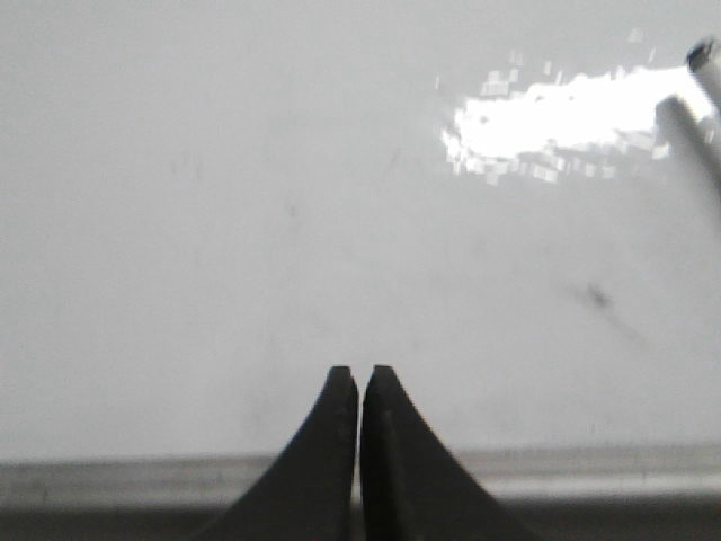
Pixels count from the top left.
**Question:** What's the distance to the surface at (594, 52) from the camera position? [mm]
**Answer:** 275

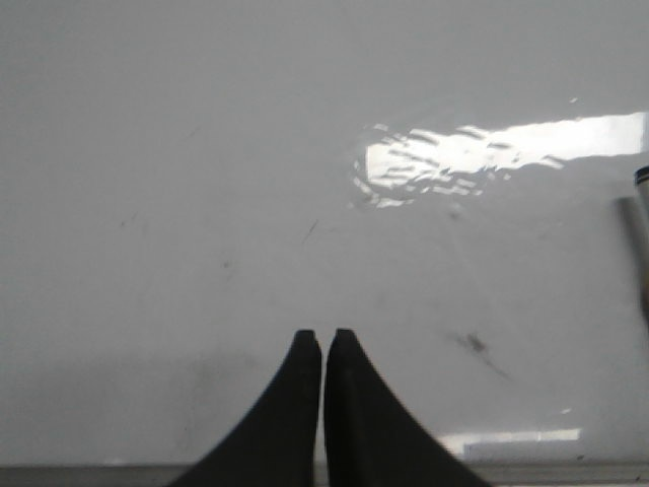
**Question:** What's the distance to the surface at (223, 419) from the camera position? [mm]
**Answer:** 261

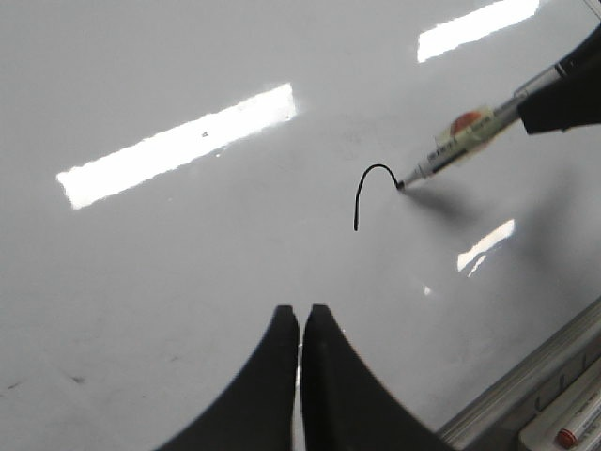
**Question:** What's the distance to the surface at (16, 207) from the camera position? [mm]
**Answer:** 275

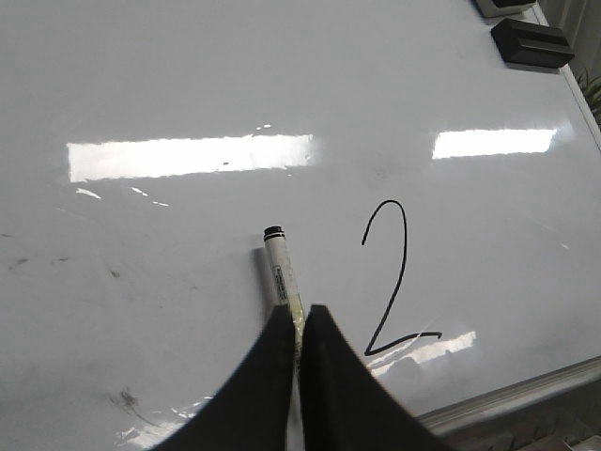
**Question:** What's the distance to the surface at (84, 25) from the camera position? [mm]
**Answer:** 353

